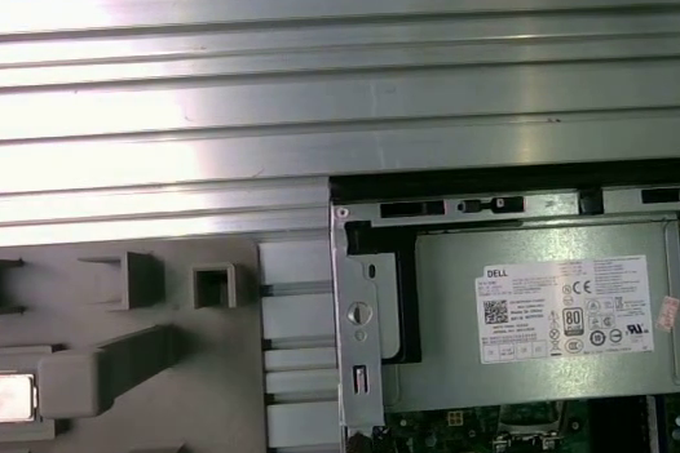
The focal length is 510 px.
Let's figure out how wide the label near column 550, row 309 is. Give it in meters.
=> roughly 0.041m
